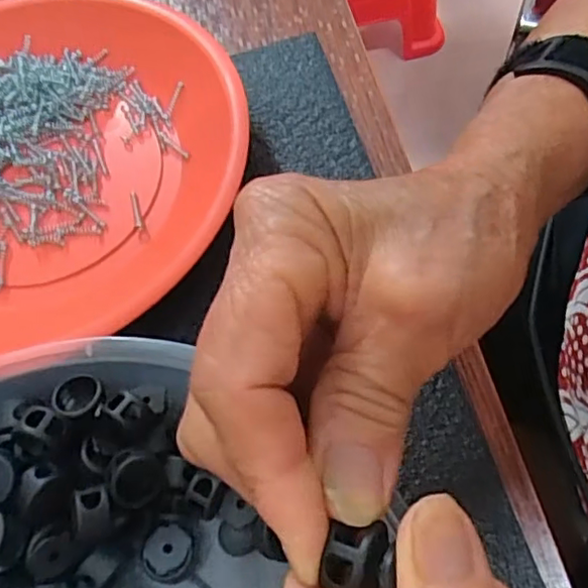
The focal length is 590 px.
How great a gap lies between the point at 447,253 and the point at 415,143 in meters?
0.897

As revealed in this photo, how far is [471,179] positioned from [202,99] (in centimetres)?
16.6

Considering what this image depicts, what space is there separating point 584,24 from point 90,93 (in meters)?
0.234

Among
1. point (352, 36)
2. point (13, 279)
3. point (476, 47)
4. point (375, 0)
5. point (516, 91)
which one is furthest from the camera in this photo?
point (476, 47)

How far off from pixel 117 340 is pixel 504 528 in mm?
149

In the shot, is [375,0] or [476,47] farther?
[476,47]

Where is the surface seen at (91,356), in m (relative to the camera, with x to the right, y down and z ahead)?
(-0.070, 0.020, 0.216)

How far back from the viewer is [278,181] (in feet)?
0.465

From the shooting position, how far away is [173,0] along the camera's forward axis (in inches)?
13.66

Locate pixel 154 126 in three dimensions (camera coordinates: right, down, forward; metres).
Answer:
(-0.067, -0.084, 0.287)

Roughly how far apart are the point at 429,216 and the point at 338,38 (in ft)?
0.709

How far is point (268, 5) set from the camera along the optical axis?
329 millimetres

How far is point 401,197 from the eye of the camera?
0.143 meters

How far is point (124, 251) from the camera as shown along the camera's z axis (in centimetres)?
26.3

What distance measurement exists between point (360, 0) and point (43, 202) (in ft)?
2.344

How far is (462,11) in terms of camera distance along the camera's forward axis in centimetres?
95.7

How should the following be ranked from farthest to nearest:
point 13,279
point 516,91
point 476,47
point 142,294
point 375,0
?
point 476,47 > point 375,0 > point 13,279 > point 142,294 > point 516,91

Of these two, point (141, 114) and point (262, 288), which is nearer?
point (262, 288)

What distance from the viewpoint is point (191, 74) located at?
0.281 meters

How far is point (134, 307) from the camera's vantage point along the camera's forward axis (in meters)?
0.229

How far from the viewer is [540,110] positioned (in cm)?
18.9

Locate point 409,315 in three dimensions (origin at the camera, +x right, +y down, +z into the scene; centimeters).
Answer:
(2.6, 0.4, 13.0)

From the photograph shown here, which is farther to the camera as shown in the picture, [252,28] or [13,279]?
[252,28]
